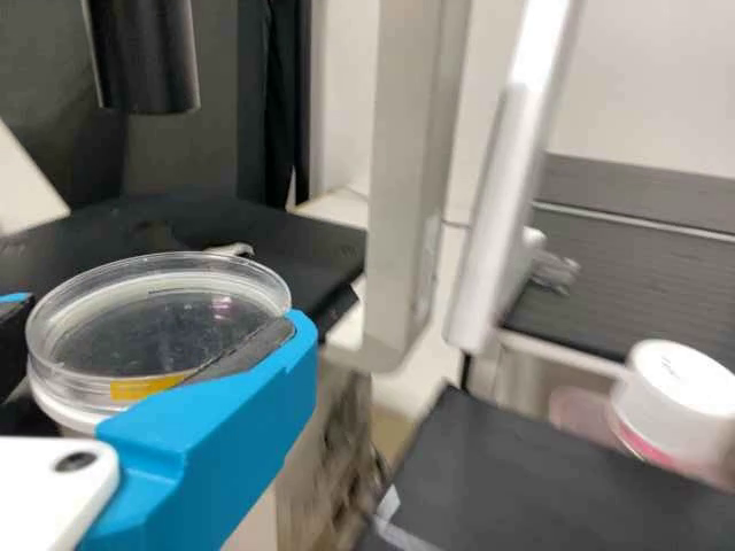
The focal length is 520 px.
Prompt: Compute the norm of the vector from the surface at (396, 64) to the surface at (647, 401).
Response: 16.5 centimetres

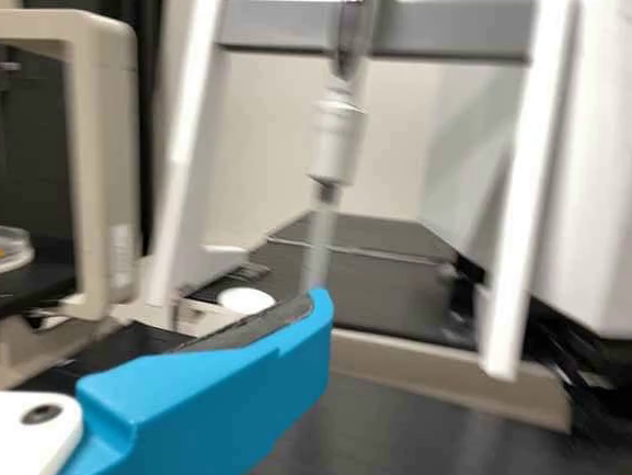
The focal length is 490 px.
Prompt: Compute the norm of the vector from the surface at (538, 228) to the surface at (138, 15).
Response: 95.6 centimetres

